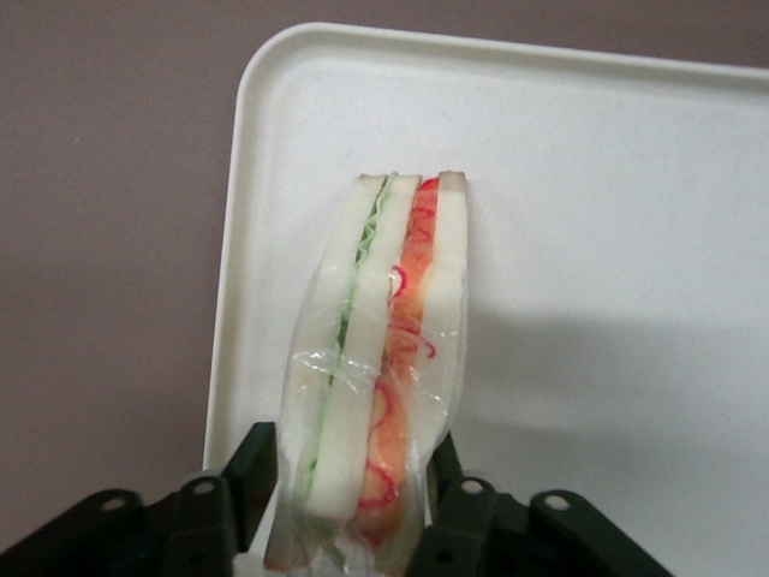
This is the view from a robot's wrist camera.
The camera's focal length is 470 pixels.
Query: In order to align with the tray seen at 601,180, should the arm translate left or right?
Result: In the photo, the tray seen at 601,180 is found to the right of the gripper.
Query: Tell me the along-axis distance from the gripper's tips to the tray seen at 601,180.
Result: Along where the gripper points, the separation between its tips and the tray seen at 601,180 is 4.6 cm.
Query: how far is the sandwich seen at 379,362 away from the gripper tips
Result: The sandwich seen at 379,362 is located 4.0 cm from the end effector's fingertips.
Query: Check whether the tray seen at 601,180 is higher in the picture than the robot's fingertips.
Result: Yes.
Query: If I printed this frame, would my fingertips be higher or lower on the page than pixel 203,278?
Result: The fingertips are lower in the frame.
